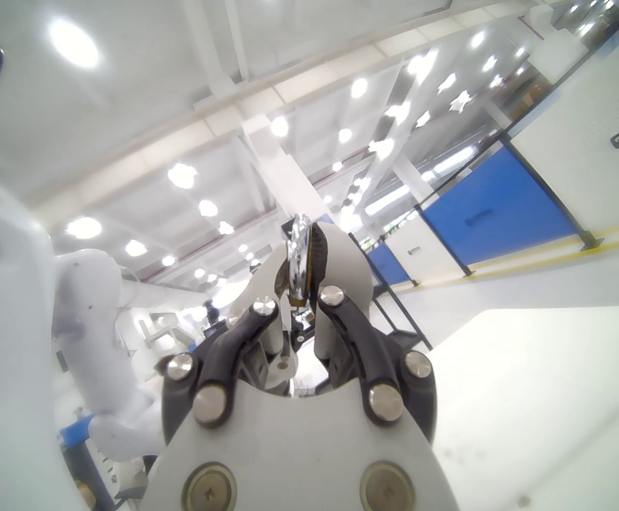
depth of point (x=85, y=170) ... 2.8 meters
range to point (x=449, y=302) ... 2.7 meters
camera range to point (x=140, y=233) ... 3.9 meters
